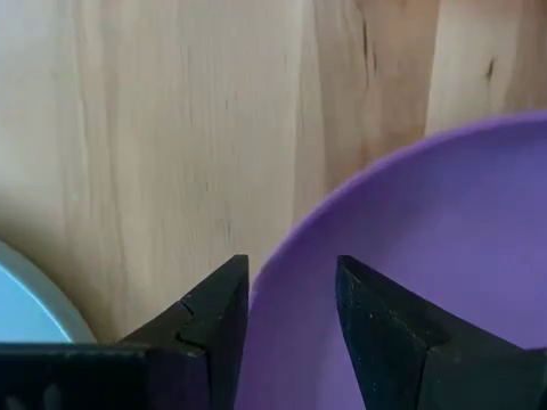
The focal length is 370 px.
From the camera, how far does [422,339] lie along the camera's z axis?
6.1cm

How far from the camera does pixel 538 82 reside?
0.12 metres

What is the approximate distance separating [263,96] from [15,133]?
0.10 meters

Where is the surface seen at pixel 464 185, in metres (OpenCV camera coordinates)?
(0.063, -0.007, 0.124)

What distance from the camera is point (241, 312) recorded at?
3.38 inches

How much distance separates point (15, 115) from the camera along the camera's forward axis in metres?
0.13

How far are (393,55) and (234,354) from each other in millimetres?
106

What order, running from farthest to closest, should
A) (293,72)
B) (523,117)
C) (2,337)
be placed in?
1. (2,337)
2. (293,72)
3. (523,117)

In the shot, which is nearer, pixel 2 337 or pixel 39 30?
pixel 39 30

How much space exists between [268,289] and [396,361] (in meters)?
0.06

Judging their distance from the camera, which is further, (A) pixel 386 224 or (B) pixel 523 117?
(A) pixel 386 224

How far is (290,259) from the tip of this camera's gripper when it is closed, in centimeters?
1.6

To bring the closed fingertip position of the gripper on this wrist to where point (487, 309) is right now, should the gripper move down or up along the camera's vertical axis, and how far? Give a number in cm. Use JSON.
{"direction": "down", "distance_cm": 1.9}

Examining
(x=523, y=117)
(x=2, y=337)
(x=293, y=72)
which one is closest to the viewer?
(x=523, y=117)

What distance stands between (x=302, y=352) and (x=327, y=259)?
38 millimetres

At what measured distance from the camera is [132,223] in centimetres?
14.0

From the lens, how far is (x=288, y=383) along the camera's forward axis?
0.14 m

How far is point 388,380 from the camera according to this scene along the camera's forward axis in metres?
0.07

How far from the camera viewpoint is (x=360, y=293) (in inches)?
3.33

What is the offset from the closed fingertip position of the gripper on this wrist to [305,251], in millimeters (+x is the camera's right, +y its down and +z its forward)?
(4, -4, 17)

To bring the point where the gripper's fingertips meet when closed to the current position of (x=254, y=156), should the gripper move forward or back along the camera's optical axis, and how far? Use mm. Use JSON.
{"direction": "forward", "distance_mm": 24}

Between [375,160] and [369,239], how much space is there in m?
0.03

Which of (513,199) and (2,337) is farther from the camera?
(2,337)

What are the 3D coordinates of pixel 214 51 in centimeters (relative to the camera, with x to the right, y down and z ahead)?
(-2.0, -5.3, 12.7)

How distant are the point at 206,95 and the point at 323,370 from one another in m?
0.11

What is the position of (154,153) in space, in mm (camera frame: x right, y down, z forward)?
(-44, -19, 135)

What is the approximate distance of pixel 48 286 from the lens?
0.14 meters
